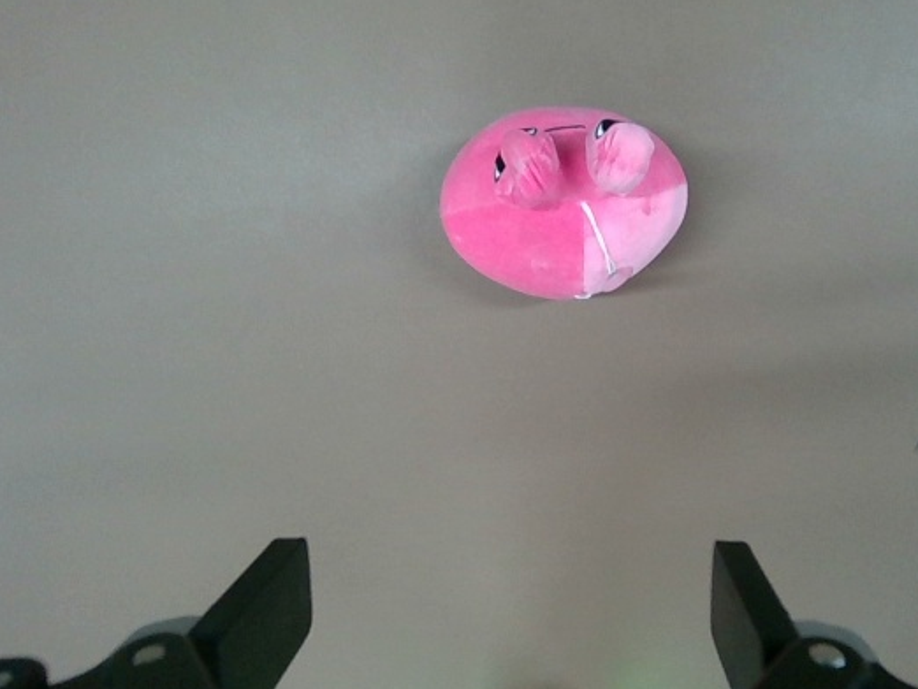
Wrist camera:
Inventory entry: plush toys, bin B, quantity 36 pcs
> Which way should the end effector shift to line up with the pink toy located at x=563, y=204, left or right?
right
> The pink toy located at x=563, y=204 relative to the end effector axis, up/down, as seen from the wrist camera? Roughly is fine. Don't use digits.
up five inches
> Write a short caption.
Pink plush toy on a plain grey surface
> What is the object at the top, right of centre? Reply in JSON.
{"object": "plush toy"}
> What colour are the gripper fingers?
The gripper fingers are black.
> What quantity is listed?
36 pcs
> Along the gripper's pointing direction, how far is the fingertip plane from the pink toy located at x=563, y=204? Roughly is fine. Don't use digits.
twelve inches
